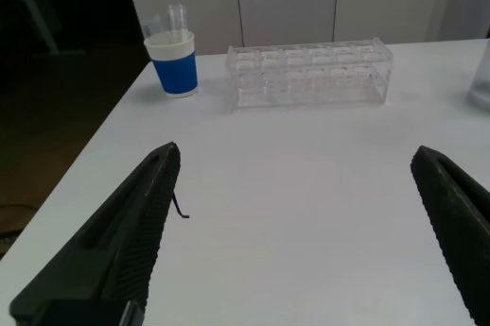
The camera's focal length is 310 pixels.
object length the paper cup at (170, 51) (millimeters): 101
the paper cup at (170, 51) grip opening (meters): 0.064
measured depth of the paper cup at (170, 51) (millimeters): 467
